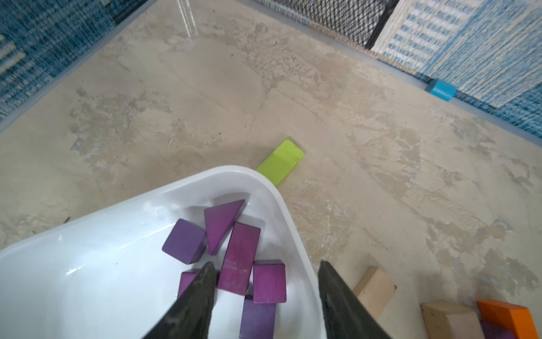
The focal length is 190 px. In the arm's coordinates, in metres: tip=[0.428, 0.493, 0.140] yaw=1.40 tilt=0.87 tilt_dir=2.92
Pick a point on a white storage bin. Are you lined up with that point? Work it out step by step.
White storage bin: pixel (228, 171)
Spot straight below the gripper: (263, 267)
Offset right in the image ~ -0.034 m
Offset up in the image ~ 0.073 m
Image right, in the arm's axes = (cos(yaw), sin(yaw)) = (cos(1.40), sin(1.40)) = (0.170, 0.985)
Image up, in the arm's axes = (-sin(yaw), cos(yaw)) = (-0.985, 0.170)
Move = offset right * image right + offset up * image up = -0.034 * (0.170, 0.985) + 0.073 * (-0.985, 0.170) = (-0.078, -0.021) m
Goal = tip + move = (0.428, 0.493) + (-0.078, -0.021) = (0.350, 0.472) m
Distance to move = sqrt((-0.078)**2 + (-0.021)**2) = 0.081 m
Lined up (within 0.02 m)? 0.081 >= 0.02, so no
